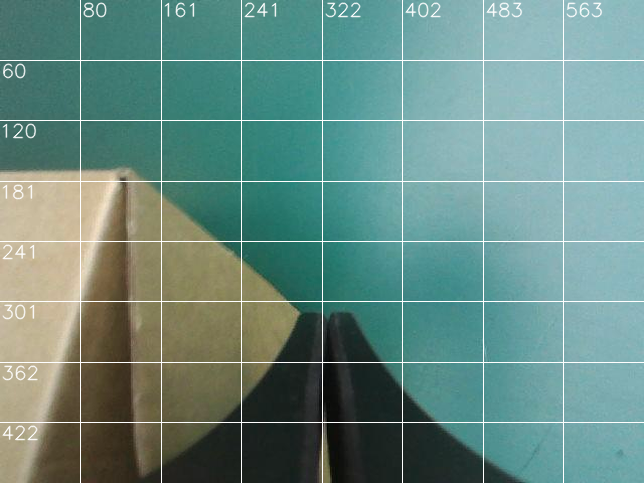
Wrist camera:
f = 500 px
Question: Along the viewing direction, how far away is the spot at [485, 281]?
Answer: ~254mm.

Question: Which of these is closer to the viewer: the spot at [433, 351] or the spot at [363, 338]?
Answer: The spot at [363, 338].

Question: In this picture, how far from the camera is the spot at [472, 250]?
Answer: ~257mm.

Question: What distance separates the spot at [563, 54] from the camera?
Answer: ~249mm.

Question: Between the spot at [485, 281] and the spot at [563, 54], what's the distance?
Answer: ~120mm.

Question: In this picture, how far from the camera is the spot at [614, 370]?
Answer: ~239mm.

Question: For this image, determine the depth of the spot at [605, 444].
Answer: ~239mm.

